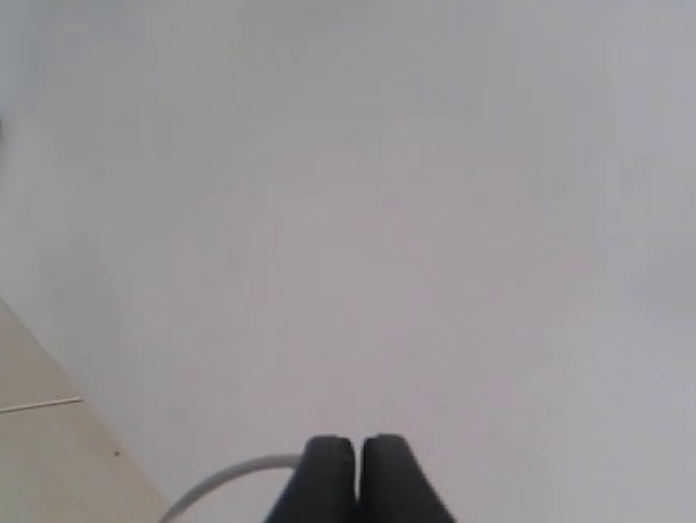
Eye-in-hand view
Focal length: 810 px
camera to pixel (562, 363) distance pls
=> 64 cm, roughly.
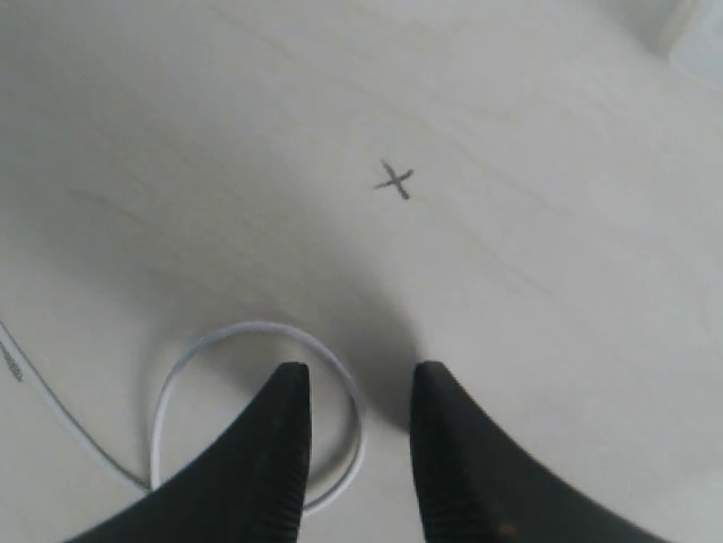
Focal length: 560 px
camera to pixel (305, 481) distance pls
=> 11 cm, roughly.
